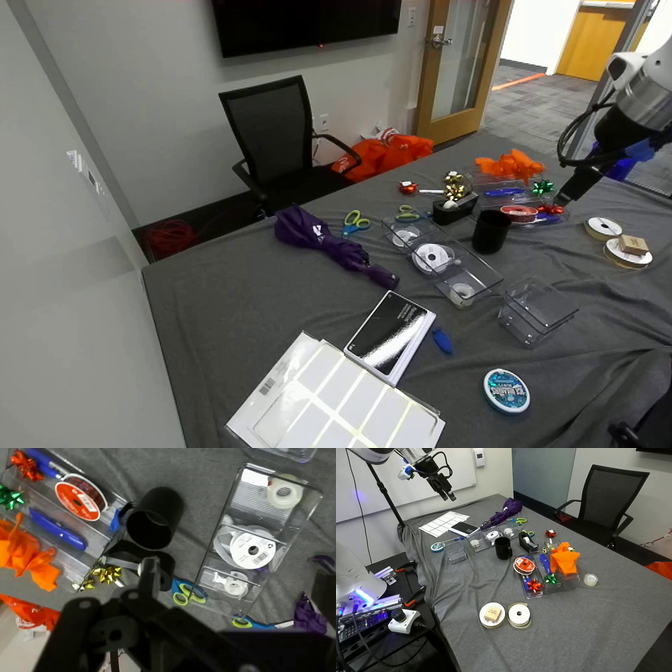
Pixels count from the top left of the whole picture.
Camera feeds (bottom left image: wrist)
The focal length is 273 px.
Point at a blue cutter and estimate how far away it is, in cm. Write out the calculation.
Pixel: (57, 528)
Edge pixels: (29, 512), (85, 547)
Size in pixels = √((85 - 29)² + (547 - 512)²) = 66 px
Physical size ≈ 13.6 cm
Depth = focal length · physical size / size in pixels = 273 · 13.6 / 66 = 56.3 cm
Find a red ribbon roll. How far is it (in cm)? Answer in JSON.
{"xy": [78, 501], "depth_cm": 52.4}
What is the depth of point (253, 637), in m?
0.09
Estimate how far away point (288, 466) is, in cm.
43.0
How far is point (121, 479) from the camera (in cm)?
53.1
